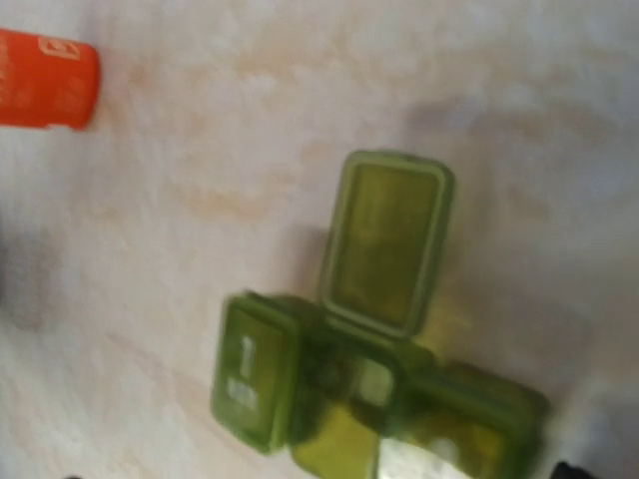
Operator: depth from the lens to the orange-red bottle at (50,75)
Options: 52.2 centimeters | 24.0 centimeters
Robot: 24.0 centimeters
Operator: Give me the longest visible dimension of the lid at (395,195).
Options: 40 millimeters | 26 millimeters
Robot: 40 millimeters
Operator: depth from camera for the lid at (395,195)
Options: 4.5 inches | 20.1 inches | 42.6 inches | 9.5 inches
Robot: 4.5 inches
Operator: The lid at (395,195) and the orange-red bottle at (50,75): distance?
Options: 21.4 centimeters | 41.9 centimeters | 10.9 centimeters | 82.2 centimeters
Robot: 21.4 centimeters
